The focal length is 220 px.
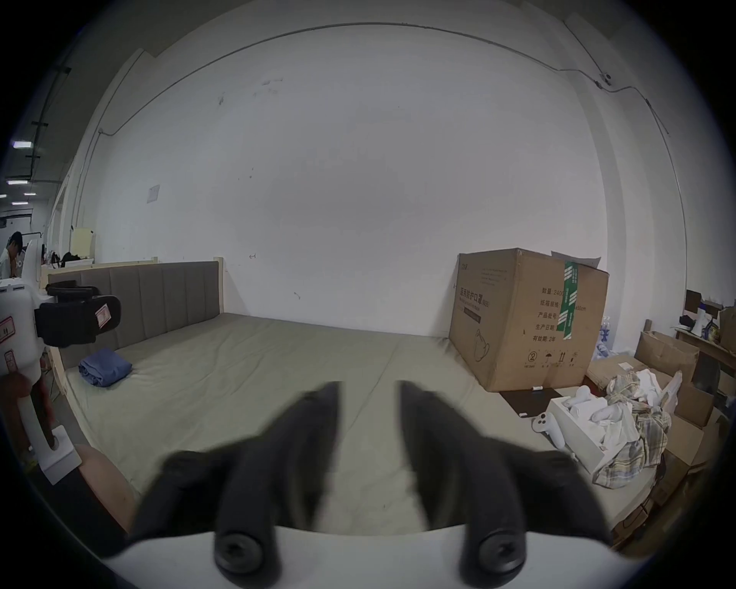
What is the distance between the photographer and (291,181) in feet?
3.85

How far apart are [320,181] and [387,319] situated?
909 mm

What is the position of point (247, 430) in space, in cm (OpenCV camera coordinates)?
(-27.3, 30.8, 38.5)

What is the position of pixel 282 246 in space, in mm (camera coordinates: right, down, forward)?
(-518, -293, 1237)

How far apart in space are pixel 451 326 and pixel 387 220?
70.2 centimetres

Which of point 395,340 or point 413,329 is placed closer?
point 395,340

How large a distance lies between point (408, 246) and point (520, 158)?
102.1 centimetres

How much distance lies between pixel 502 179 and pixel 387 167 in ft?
2.38

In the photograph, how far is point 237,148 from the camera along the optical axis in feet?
3.77

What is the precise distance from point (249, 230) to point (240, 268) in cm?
25.9

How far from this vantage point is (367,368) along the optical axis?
777mm

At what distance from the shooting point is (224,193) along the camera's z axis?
3.957 ft

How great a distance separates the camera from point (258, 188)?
1.19m

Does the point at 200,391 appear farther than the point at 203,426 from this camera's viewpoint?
Yes

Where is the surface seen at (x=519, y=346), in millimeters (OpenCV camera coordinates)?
(507, 173, 603)

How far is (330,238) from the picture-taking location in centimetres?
121.0

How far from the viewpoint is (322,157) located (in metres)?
1.14

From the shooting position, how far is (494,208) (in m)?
1.10

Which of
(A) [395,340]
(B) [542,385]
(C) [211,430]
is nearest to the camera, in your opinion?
(C) [211,430]

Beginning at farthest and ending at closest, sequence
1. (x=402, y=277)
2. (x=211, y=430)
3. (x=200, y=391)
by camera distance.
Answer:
(x=402, y=277), (x=200, y=391), (x=211, y=430)

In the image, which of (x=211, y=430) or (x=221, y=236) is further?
(x=221, y=236)

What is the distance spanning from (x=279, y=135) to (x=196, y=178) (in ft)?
2.50

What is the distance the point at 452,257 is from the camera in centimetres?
117.1
